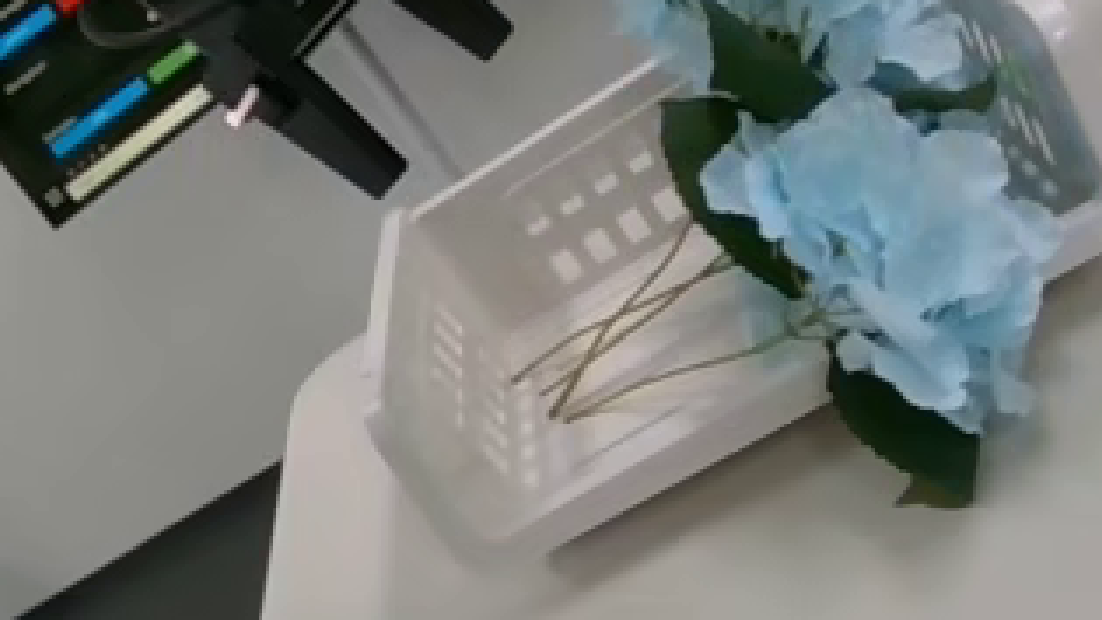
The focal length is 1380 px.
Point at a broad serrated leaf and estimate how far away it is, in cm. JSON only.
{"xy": [935, 460], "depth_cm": 54.8}
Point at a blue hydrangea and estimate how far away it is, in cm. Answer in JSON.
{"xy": [928, 267], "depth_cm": 53.3}
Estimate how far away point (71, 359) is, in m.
2.645
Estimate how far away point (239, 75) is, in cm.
52.9
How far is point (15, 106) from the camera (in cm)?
188.6
